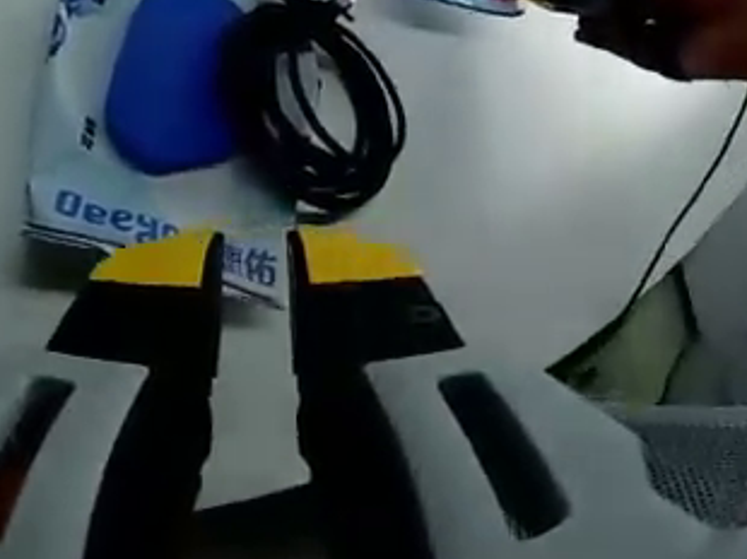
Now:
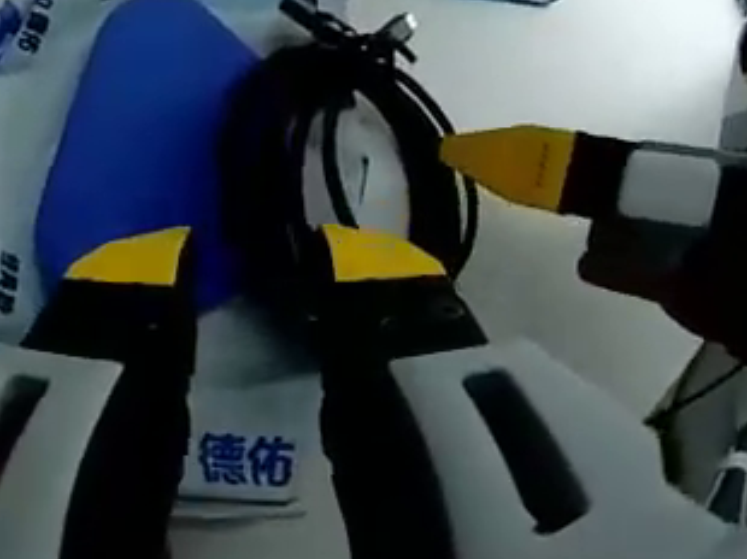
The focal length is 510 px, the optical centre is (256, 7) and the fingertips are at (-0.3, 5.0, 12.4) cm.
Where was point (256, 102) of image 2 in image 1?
[244, 38]
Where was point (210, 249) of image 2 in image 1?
[216, 129]
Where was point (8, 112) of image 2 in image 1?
[85, 39]
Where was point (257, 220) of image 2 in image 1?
[246, 107]
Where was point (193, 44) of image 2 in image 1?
[202, 4]
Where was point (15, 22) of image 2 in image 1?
out of view
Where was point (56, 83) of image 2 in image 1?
[114, 24]
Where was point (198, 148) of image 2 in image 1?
[206, 68]
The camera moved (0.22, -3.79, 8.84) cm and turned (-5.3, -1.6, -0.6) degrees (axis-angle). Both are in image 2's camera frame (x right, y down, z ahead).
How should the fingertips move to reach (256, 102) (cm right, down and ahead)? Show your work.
Same point in image 1: (244, 38)
Lens distortion: small
Corrected for the turn = (244, 38) rotated by (5.3, 1.6, 0.6) degrees = (258, -9)
Parallax in y = -9 - 102 = -111 px
Pixels from centre = -9 - 7 = -16 px
Depth = (focal length * move down - pixels from centre * move ahead) / parallax = (510 * (-3.79) - (-16) * 8.84) / (-111) = (-1932.9 - (-141.44)) / (-111) = -1791.46 / (-111) = 16.1 cm
Right of the camera = (x - centre x) * depth / focal length = (256 - 256) * 16.1 / 510 = 0.0 cm
Down from the camera = (y - centre y) * depth / focal length = (102 - 7) * 16.1 / 510 = 3.0 cm
Offset = (right, down, depth) - fingertips = (0.0, 3.0, 16.1) - (-0.3, 5.0, 12.4) = (0.3, -2.0, 3.7) cm
Would the fingertips close on that exact spot? no
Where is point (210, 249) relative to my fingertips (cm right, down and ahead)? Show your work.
Same point in image 1: (216, 129)
Lens distortion: too large to triangulate
Estimated depth: about 13.2 cm
Right of the camera: about -1.3 cm
Down from the camera: about 6.8 cm
Offset = (right, down, depth) - fingertips = (-1.3, 6.8, 13.2) - (-0.3, 5.0, 12.4) = (-1.0, 1.8, 0.8) cm
Would the fingertips close on that exact spot? maybe
